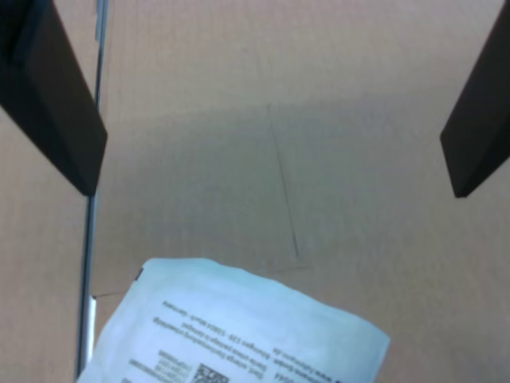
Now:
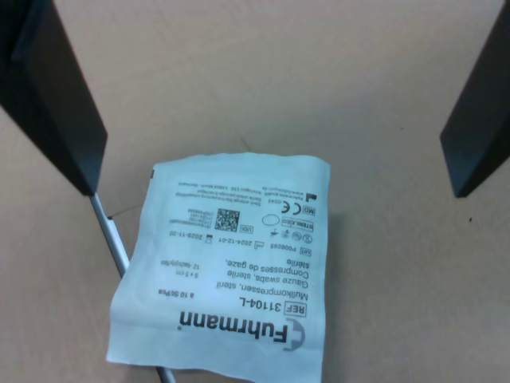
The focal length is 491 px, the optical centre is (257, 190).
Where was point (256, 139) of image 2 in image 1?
[311, 239]
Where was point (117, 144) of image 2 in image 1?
[141, 196]
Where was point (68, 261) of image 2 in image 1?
[21, 343]
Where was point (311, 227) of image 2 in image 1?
out of view
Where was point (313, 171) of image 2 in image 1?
[359, 343]
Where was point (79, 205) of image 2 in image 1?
[65, 268]
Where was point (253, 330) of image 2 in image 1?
out of view
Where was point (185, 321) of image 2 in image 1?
out of view
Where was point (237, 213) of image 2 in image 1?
[225, 380]
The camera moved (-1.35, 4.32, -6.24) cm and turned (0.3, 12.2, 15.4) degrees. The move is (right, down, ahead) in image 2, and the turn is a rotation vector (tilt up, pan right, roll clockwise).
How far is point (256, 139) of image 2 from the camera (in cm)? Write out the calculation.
Match in image 1: (311, 239)
Lens distortion: small
Corrected for the turn = (311, 239) rotated by (-0.3, -12.2, -15.4) degrees = (219, 239)
Parallax in y = 239 - 139 = 100 px
Pixels from centre = 239 - 190 = 49 px
Depth = (focal length * move down - pixels from centre * move ahead) / parallax = (491 * 4.32 - 49 * (-6.24)) / 100 = (2121.12 - (-305.76)) / 100 = 2426.88 / 100 = 24.3 cm
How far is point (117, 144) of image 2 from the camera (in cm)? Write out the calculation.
Match in image 1: (141, 196)
Lens distortion: small
Corrected for the turn = (141, 196) rotated by (-0.3, -12.2, -15.4) degrees = (31, 247)
Parallax in y = 247 - 144 = 103 px
Pixels from centre = 247 - 190 = 57 px
Depth = (focal length * move down - pixels from centre * move ahead) / parallax = (491 * 4.32 - 57 * (-6.24)) / 103 = (2121.12 - (-355.68)) / 103 = 2476.8 / 103 = 24.0 cm
